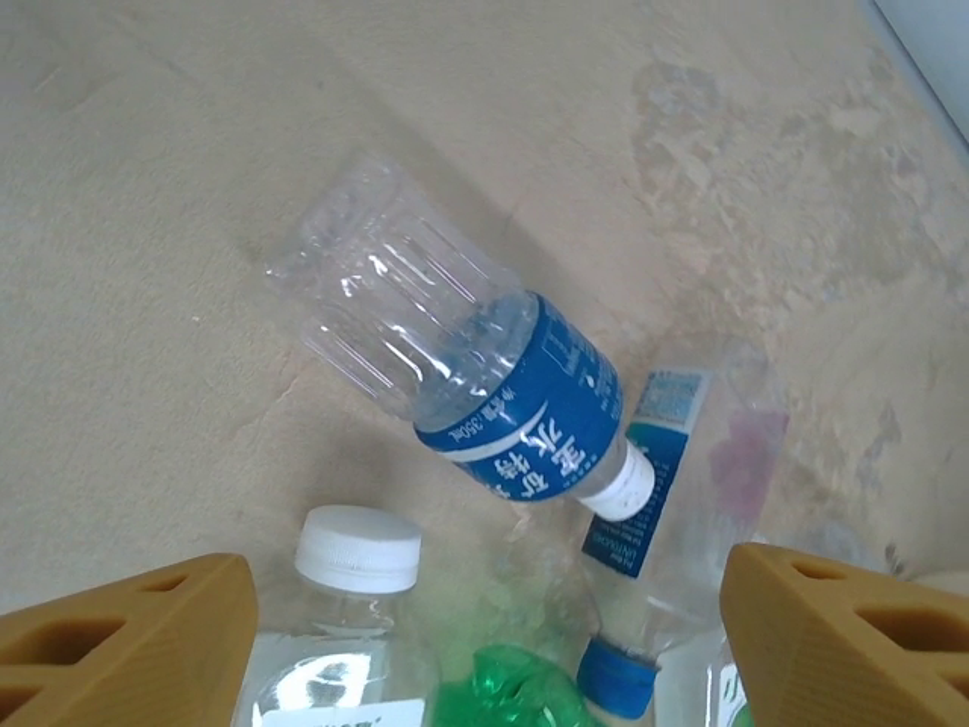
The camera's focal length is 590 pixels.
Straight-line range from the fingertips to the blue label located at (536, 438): 9.2 cm.
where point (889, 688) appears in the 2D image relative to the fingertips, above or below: Below.
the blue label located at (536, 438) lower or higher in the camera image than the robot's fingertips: Higher.
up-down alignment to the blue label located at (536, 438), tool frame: Down by 3.1 cm.
